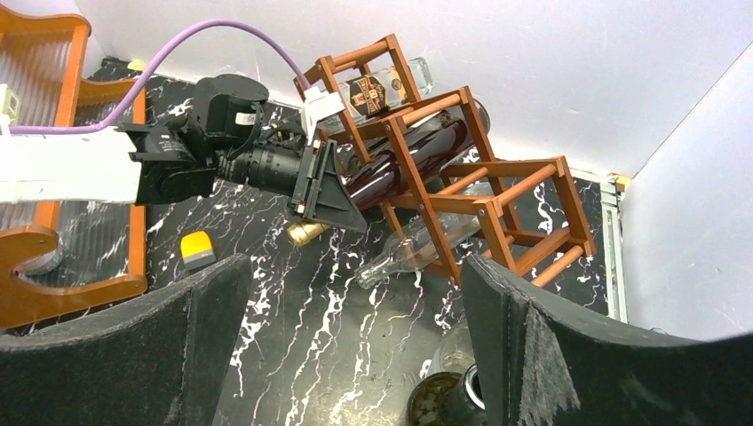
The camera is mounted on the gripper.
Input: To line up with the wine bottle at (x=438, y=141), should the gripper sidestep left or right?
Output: right
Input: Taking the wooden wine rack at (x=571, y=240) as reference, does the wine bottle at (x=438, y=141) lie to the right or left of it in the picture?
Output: left
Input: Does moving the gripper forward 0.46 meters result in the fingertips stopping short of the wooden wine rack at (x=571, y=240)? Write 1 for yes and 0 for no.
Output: 0
